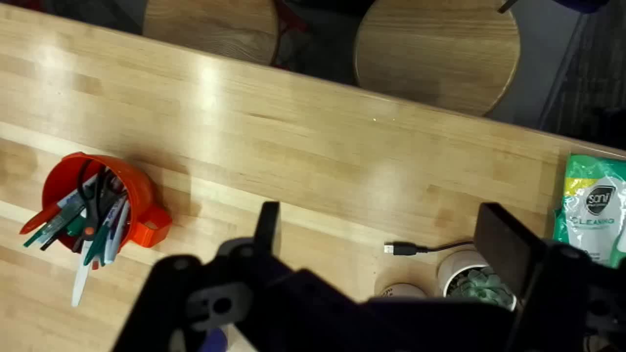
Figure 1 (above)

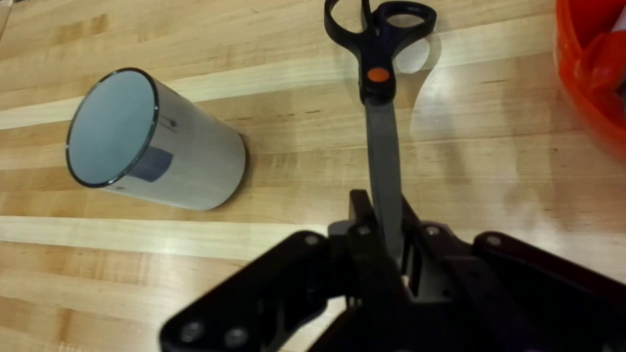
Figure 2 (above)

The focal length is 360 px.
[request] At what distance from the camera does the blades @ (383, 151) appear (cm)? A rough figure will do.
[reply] Approximately 15 cm.
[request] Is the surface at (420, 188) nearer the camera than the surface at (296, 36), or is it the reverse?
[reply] The surface at (420, 188).
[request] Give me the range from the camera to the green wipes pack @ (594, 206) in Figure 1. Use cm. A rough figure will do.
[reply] 41 cm or so.
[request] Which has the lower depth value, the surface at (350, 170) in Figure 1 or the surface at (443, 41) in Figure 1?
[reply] I'd say the surface at (350, 170) in Figure 1.
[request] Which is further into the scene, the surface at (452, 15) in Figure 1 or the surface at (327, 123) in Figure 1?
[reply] The surface at (452, 15) in Figure 1 is the more distant one.
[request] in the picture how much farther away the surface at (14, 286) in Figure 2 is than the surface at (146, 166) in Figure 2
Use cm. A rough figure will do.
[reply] The surface at (14, 286) in Figure 2 is farther by 16 cm.
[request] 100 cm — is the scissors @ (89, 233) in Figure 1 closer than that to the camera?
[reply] Yes.
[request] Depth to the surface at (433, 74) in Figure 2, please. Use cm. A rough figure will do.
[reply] It's roughly 24 cm from the lens.
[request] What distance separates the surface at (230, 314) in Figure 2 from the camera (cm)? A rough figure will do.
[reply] Depth: 9 cm.
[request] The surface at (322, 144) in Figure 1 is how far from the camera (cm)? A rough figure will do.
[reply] About 49 cm.
